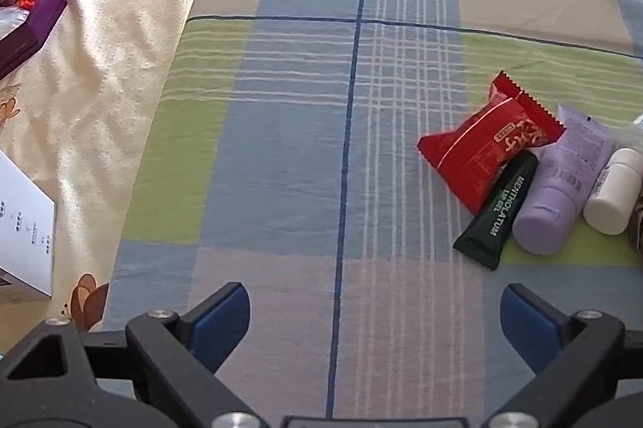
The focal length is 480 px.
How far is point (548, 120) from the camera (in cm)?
24.8
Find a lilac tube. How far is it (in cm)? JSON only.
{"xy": [570, 167], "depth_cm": 24.2}
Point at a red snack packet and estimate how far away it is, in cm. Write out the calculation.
Location: (468, 156)
Edges: (443, 179), (533, 98)
Apparent size = √((533 - 443)² + (179 - 98)²) = 121 px
Physical size ≈ 6.8 cm
Distance = focal length · physical size / apparent size = 480 · 6.8 / 121 = 27.0 cm
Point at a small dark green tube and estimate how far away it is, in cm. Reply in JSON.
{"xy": [482, 241], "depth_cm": 23.7}
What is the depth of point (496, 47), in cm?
31.8
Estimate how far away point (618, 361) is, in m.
0.08
